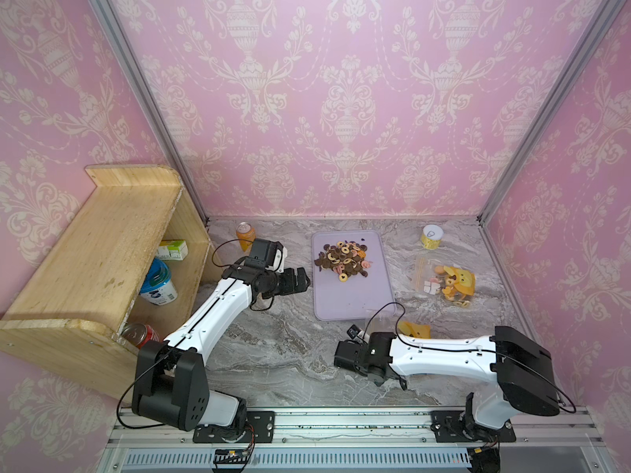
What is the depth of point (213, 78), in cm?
84.2
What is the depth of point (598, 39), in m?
0.73
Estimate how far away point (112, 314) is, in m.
0.50
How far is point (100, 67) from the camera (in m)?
0.72
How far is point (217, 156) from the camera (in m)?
1.04
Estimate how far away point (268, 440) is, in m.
0.73
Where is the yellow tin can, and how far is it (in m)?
(431, 235), 1.099 m
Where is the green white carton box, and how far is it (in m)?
(175, 250), 0.791 m
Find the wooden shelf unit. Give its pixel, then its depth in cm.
(136, 250), 58.3 cm
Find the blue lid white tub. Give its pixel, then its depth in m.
(157, 289), 0.683 m
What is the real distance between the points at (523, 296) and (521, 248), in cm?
16.8
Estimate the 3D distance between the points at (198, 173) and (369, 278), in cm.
74.4
